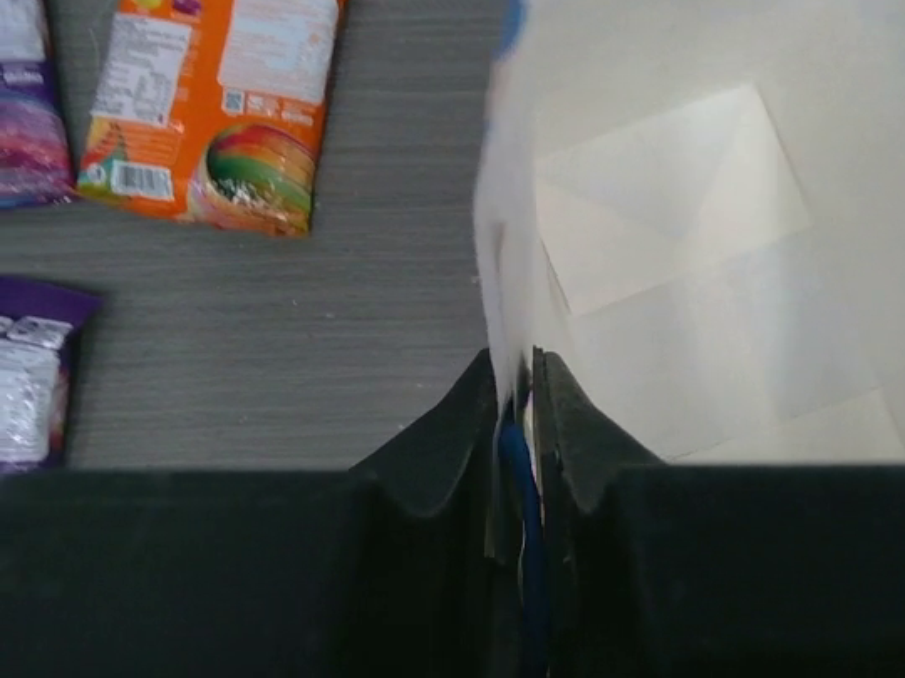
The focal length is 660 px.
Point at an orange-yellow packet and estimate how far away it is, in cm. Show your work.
Position in the image: (206, 129)
Edge pixels: (107, 57), (323, 105)
Span in pixels = √((323 − 107)² + (105 − 57)²) = 221 px
True span ≈ 12.6 cm
Depth = focal length × true span / span in pixels = 660 × 12.6 / 221 = 37.6 cm
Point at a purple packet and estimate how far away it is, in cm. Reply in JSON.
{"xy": [36, 158], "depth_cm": 36.4}
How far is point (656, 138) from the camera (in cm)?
36.4
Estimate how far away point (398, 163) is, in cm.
38.2
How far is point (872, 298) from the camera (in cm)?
34.7
